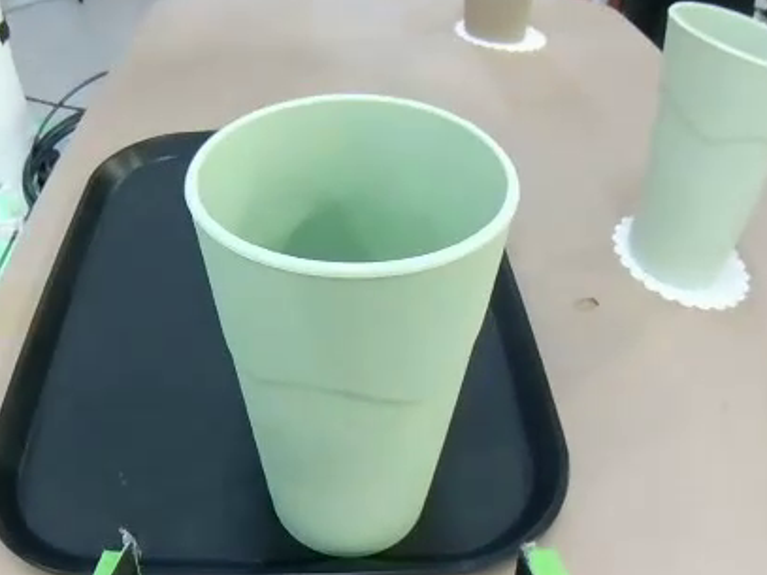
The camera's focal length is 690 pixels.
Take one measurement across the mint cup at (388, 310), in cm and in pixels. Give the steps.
Real size ≈ 7.3 cm
Endpoints: (233, 354), (492, 282)
Size in the image = √((492 - 233)² + (354 - 282)²) = 269 px
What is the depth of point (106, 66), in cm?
258.9
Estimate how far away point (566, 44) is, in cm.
62.7
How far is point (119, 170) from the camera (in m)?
0.461
